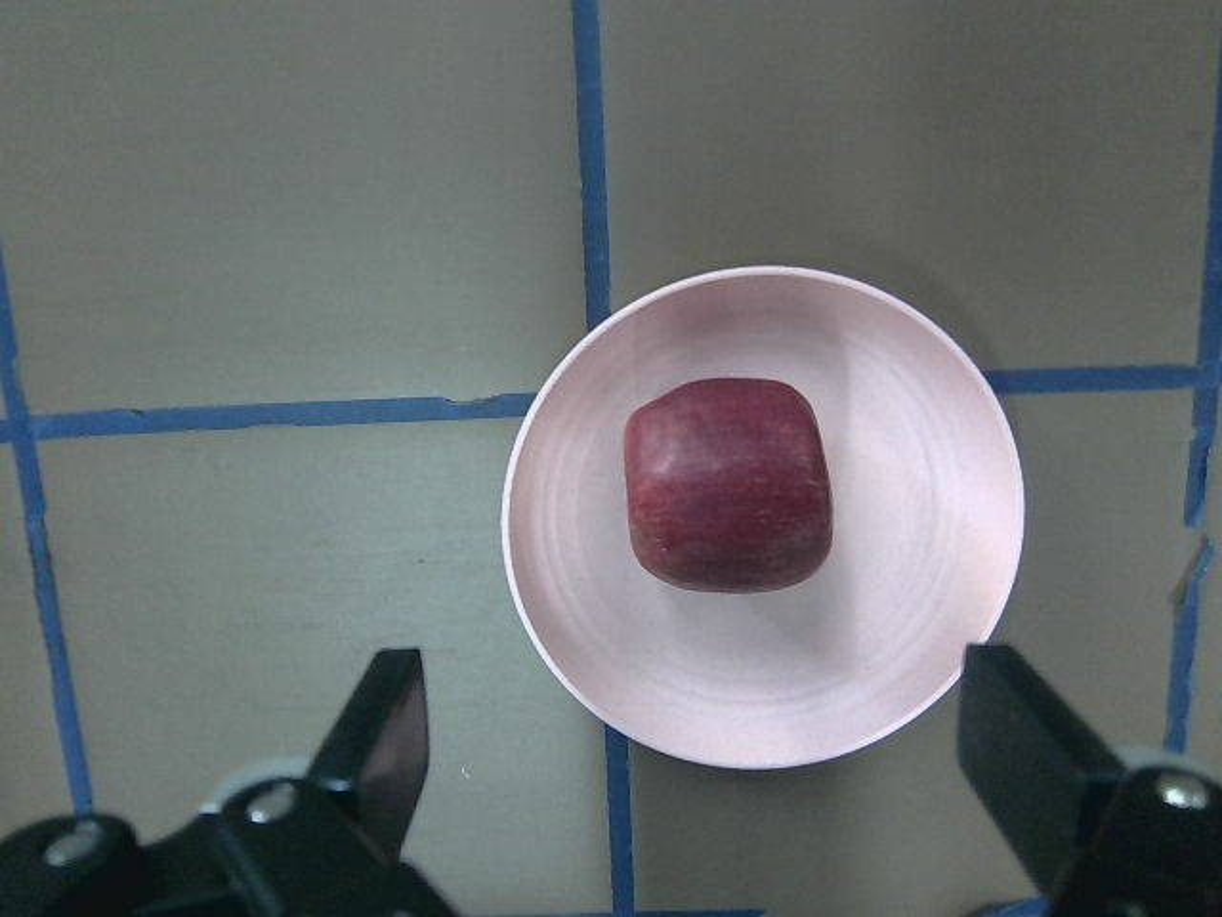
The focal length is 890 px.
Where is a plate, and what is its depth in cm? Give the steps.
Pixel: (791, 677)
Opposite edges: (503, 517), (1022, 517)
Size in pixels = 1022 - 503 = 519 px
True size ≈ 19.7 cm
Depth = focal length × true size / size in pixels = 890 × 19.7 / 519 = 33.8 cm
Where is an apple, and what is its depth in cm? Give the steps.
Pixel: (722, 453)
Opposite edges: (721, 379), (735, 591)
Size in pixels = √((735 - 721)² + (591 - 379)²) = 212 px
True size ≈ 7.1 cm
Depth = focal length × true size / size in pixels = 890 × 7.1 / 212 = 29.8 cm
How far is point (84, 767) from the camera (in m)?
0.395
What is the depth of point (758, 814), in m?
0.396
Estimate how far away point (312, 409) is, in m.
0.361
